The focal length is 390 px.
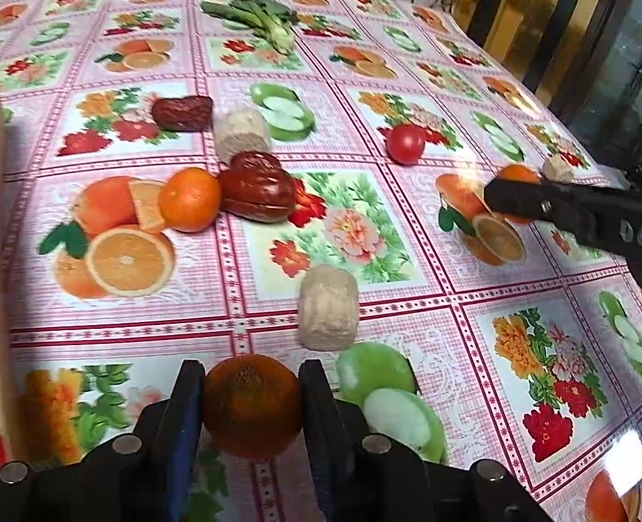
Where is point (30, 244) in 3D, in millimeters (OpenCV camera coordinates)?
(-156, -11, 166)

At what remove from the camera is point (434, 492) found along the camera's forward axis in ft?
0.230

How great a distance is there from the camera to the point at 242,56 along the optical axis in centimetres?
34.8

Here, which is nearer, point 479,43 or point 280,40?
point 280,40

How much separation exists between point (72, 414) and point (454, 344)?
19.0 cm

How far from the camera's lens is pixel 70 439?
11.8 centimetres

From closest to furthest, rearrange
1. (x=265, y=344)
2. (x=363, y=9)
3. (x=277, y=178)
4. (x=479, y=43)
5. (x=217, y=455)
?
1. (x=217, y=455)
2. (x=265, y=344)
3. (x=277, y=178)
4. (x=363, y=9)
5. (x=479, y=43)

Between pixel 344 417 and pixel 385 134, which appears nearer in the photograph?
pixel 344 417

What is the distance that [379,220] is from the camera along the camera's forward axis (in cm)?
24.2

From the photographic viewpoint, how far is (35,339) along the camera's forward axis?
0.449 ft

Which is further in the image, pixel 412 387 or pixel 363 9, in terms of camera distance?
pixel 363 9

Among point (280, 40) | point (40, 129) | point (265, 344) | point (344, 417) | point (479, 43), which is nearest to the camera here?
point (344, 417)

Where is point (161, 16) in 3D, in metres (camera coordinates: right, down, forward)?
(-0.194, -0.328, 0.403)

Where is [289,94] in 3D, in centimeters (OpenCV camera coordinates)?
(-2.3, -14.5, 31.3)

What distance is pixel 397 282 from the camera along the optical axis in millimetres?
214

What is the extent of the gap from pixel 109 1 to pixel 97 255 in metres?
0.495

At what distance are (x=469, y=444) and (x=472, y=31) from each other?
65.62 inches

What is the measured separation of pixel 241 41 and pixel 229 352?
1.198ft

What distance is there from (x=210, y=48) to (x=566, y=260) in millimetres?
395

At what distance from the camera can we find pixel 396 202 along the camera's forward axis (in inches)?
10.16

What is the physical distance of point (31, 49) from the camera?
305mm

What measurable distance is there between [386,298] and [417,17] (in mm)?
628

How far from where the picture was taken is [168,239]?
0.192 metres
